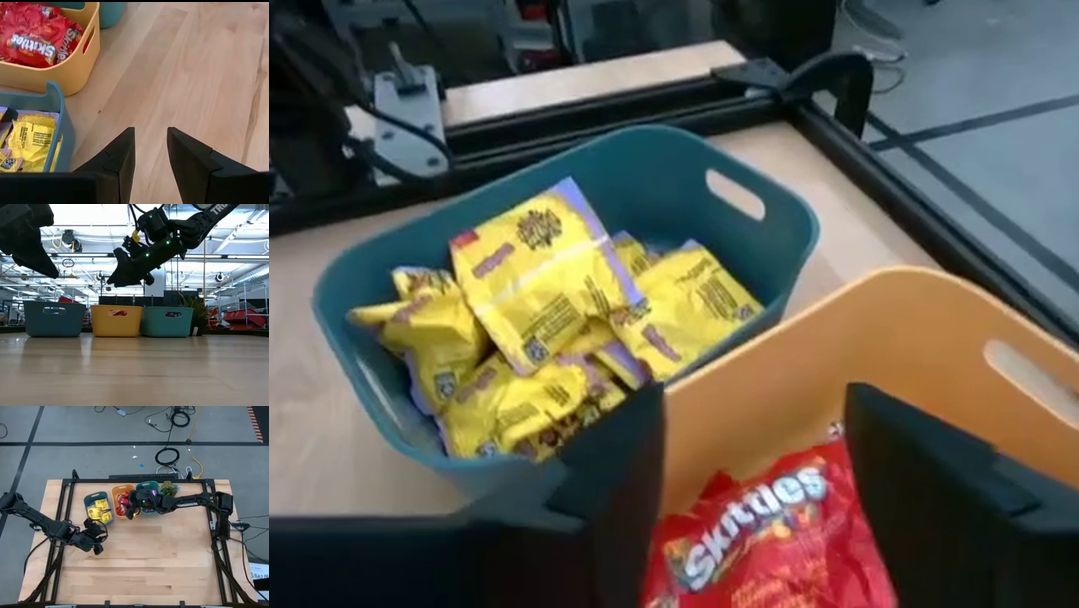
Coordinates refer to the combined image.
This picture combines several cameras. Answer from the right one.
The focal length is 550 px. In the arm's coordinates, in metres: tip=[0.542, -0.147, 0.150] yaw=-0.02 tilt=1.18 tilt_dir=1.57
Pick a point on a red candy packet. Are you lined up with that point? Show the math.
Red candy packet: at (766, 532)
Spot straight below the gripper: (754, 582)
Gap right in the picture ≈ 0.005 m
Gap up in the picture ≈ 0.015 m
Picture right, in the arm's axes = (cos(yaw), sin(yaw)) = (cos(-0.02), sin(-0.02)) = (1.000, -0.020)
Picture up, in the arm's axes = (-sin(yaw), cos(yaw)) = (0.020, 1.000)
Move = gap right × picture right + gap up × picture up = 0.005 × (1.000, -0.020) + 0.015 × (0.020, 1.000) = (0.005, 0.015) m
Target = tip + move = (0.542, -0.147) + (0.005, 0.015) = (0.547, -0.132) m
Distance to move = √(0.005² + 0.015²) = 0.016 m
Lined up (within 0.02 m)? 0.016 < 0.02, so yes
